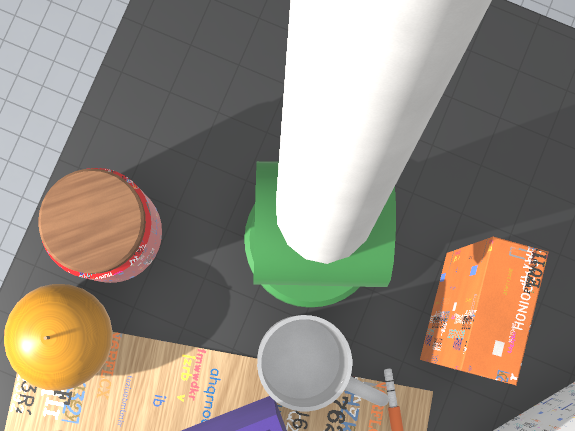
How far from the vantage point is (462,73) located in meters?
0.834

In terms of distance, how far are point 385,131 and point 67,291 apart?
0.441 m

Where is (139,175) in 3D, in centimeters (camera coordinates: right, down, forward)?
(-12.0, -3.2, 81.8)

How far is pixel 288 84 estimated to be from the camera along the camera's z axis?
382 millimetres

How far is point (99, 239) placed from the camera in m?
0.708

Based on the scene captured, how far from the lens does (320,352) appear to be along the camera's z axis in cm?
80.1

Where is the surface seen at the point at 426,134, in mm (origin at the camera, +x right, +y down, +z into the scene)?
(114, -66, 828)

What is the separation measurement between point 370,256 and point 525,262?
4.19 inches

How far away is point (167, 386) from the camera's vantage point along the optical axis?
0.799 m

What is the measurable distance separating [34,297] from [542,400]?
15.93 inches

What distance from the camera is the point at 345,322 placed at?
0.810m

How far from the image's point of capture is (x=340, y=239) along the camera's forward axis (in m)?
0.555

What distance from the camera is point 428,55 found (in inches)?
11.71

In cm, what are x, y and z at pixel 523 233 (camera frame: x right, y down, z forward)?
(19.2, 1.5, 82.1)

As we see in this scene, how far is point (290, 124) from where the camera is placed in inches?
16.37

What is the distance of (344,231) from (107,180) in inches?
9.41
